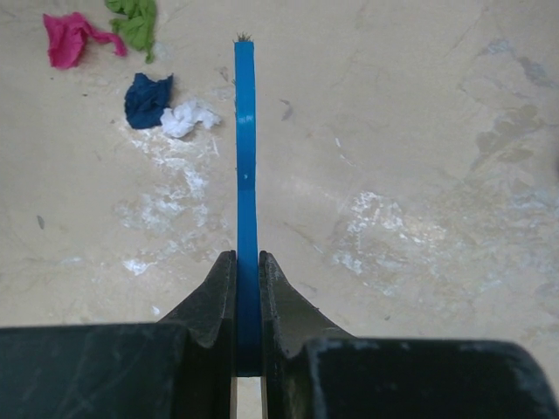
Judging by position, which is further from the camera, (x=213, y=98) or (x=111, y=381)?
(x=213, y=98)

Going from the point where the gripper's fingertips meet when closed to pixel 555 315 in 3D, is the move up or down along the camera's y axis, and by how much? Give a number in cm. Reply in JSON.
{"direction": "down", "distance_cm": 6.4}

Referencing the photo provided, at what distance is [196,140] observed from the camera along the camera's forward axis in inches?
14.14

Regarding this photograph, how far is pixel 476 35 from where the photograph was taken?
347mm

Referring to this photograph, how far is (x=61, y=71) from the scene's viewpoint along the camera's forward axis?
36.7 cm

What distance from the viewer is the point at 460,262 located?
34.6cm

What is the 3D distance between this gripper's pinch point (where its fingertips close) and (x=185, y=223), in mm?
227

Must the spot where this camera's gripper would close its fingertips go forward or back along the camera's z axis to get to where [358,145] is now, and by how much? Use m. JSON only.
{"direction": "forward", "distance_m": 0.204}

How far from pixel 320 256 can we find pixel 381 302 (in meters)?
0.069

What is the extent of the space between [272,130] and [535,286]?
27.0cm

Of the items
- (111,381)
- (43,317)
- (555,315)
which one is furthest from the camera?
(43,317)

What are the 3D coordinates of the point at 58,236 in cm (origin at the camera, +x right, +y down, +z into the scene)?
(-22.4, 2.8, 36.6)

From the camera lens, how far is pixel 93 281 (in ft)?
1.194

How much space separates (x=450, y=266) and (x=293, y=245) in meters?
0.140

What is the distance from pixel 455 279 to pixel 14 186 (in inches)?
17.23

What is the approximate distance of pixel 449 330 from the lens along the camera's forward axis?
1.137 feet

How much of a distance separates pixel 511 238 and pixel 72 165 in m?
0.417

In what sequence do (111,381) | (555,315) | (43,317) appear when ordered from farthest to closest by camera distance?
(43,317), (555,315), (111,381)

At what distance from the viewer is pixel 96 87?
0.365m

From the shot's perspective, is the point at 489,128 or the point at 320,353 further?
the point at 489,128

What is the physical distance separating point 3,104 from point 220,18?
0.240 meters

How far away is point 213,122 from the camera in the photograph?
1.175 ft

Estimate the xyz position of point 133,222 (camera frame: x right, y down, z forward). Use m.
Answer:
(-0.144, 0.012, 0.362)

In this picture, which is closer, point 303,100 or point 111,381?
point 111,381

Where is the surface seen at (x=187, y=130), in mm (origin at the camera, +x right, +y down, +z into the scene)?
(-89, -76, 359)

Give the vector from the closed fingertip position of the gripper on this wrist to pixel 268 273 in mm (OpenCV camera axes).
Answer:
(9, -8, -30)

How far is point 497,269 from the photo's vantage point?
345 mm
